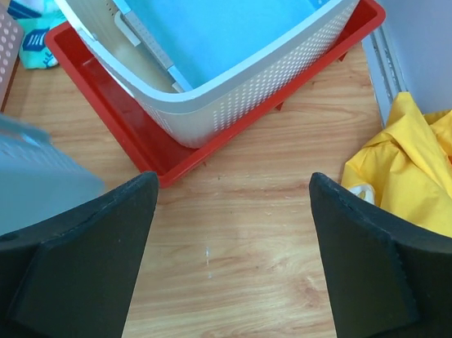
* **the yellow printed cloth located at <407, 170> left/right of gripper:** right
* **the red tray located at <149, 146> lateral side vs the fingertips:** left
* **the red tray axial distance ahead of gripper:** 224 mm
* **forward reach from the gripper tips to the yellow printed cloth:** 155 mm
* **end effector approach distance the blue basket located at <205, 6>:** 387 mm
